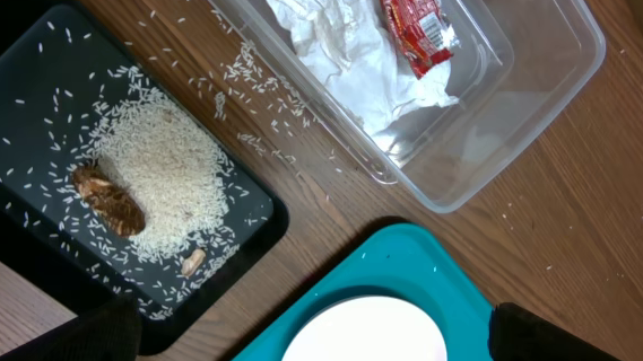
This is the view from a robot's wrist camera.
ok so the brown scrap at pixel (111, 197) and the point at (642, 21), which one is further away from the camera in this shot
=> the point at (642, 21)
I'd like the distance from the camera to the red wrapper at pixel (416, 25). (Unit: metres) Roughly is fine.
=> about 0.32 m
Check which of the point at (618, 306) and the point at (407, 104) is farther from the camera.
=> the point at (618, 306)
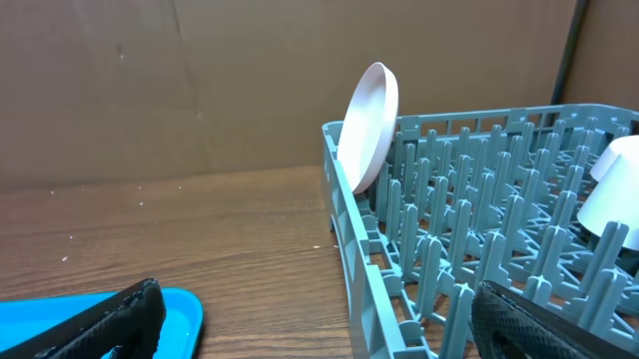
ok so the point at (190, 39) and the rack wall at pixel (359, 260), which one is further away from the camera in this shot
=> the point at (190, 39)
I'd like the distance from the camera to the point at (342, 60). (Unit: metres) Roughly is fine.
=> about 0.56 m
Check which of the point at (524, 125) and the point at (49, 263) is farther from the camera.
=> the point at (524, 125)
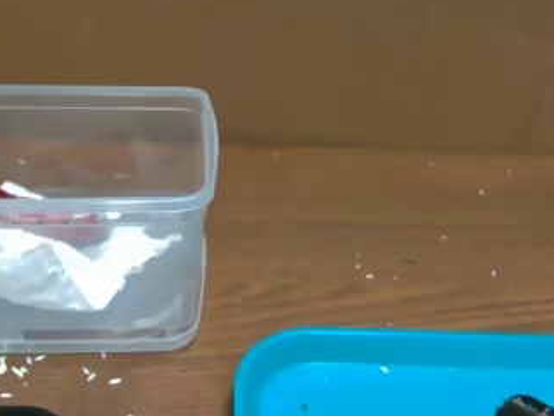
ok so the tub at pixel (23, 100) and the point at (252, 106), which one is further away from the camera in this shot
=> the point at (252, 106)
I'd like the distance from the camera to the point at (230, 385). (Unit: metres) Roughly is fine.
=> about 0.31 m
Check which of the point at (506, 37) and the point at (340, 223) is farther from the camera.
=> the point at (506, 37)
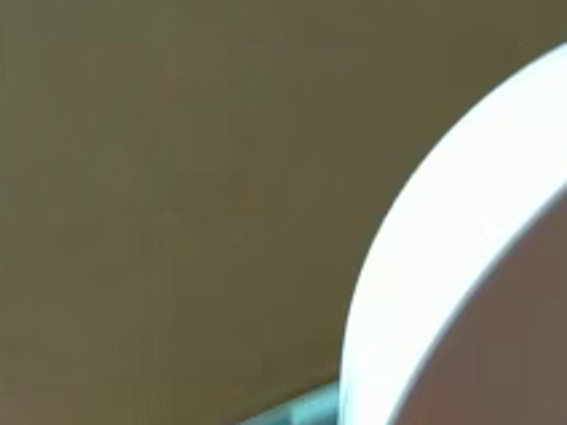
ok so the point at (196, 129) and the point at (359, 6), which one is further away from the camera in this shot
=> the point at (196, 129)
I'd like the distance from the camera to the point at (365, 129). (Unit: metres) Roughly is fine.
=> about 0.30 m
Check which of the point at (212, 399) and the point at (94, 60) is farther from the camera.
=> the point at (212, 399)
